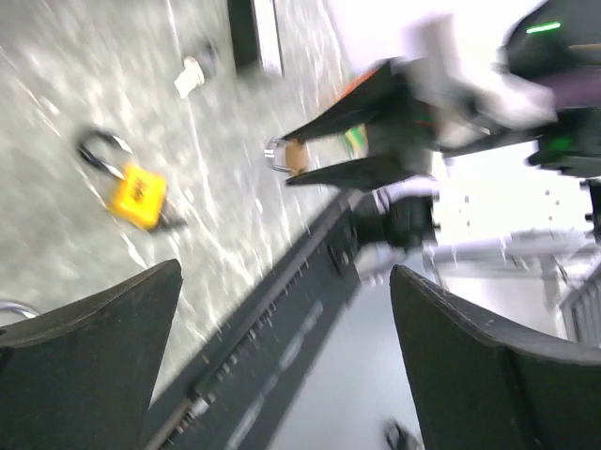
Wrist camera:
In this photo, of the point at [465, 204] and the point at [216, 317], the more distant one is the point at [465, 204].
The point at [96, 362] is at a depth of 9 centimetres.
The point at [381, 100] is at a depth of 25 centimetres.
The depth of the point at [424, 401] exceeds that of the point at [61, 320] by 2 centimetres.
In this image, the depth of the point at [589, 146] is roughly 27 centimetres.
